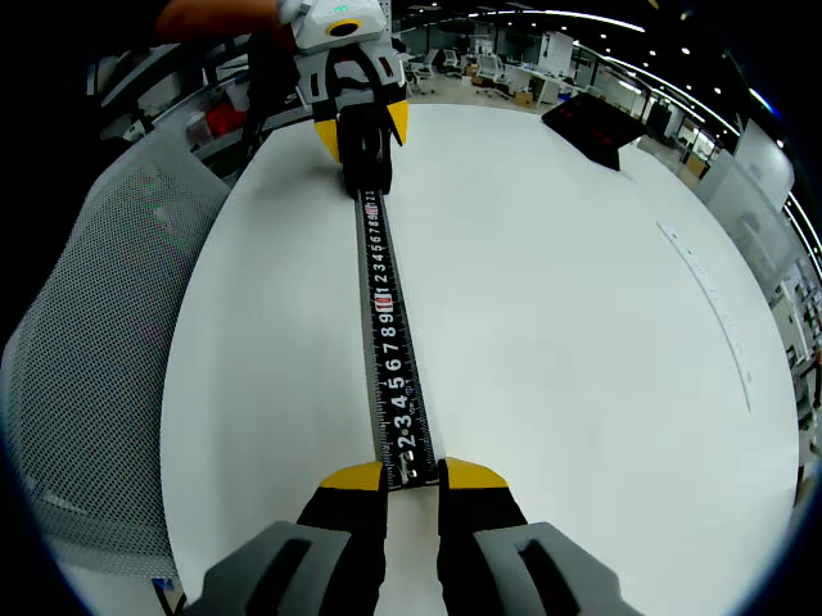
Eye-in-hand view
Question: Measure the width of the tape measure from the image. Give it in cm. Digits only.
Answer: 2.6

Question: Camera-to-tape measure range (cm)? Digits only.
Answer: 13.3

